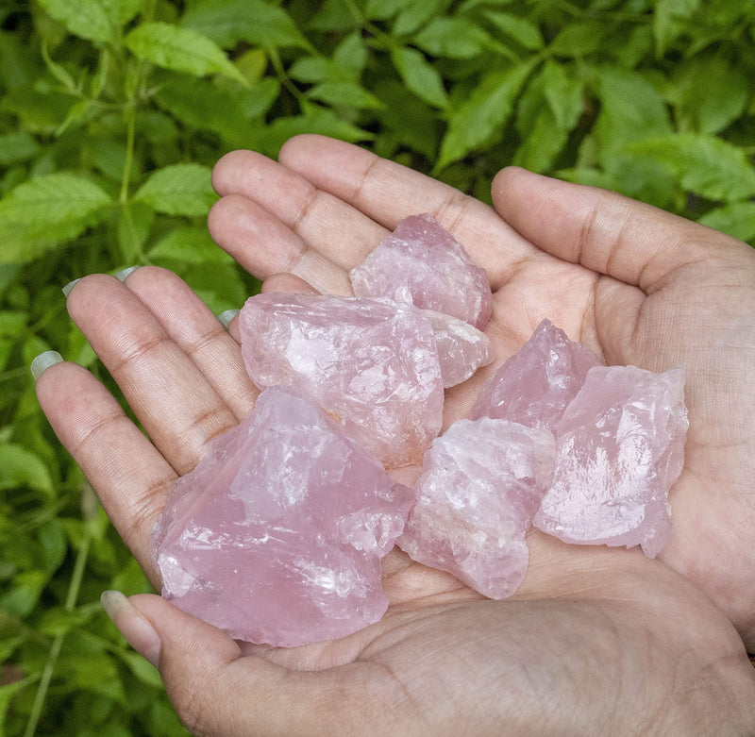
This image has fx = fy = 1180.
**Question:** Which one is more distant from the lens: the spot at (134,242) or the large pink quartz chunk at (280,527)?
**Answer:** spot at (134,242)

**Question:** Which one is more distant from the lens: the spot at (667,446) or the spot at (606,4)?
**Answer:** spot at (606,4)

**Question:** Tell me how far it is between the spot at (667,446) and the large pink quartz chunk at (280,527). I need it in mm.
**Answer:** 106

